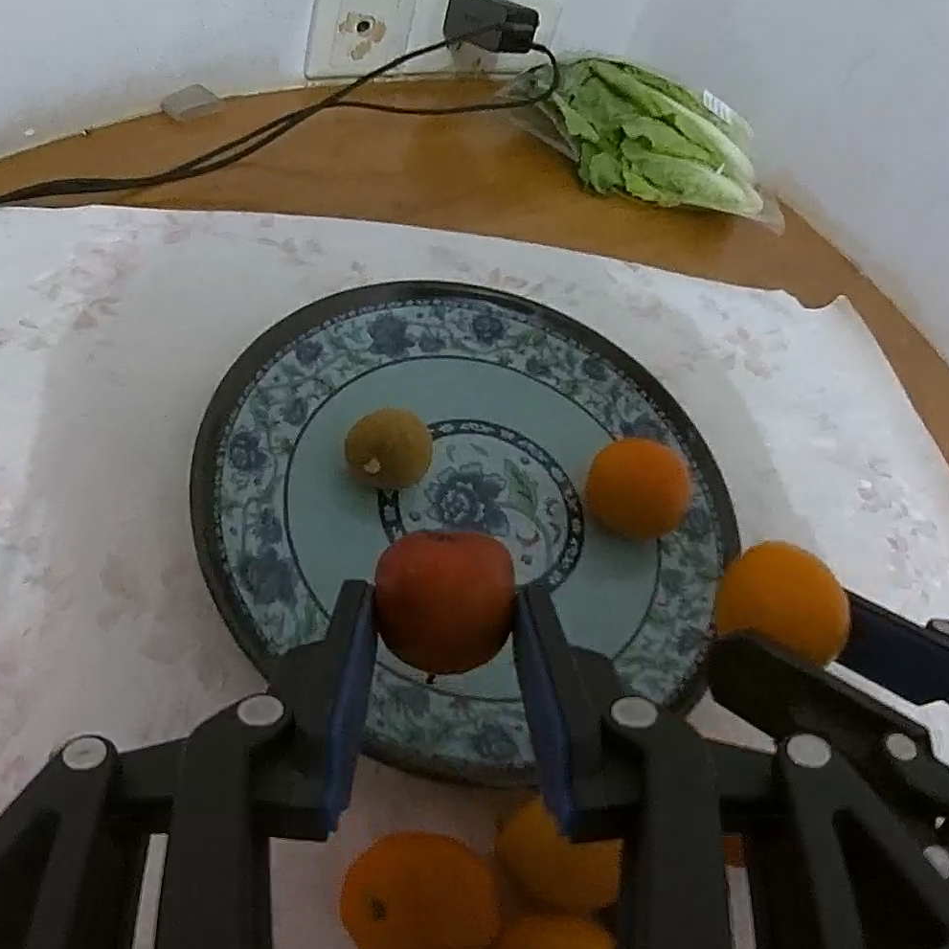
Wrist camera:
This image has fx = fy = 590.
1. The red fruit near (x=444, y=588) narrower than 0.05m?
yes
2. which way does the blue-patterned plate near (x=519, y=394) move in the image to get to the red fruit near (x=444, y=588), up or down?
down
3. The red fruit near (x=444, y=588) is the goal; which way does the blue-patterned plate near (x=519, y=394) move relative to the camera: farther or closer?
closer
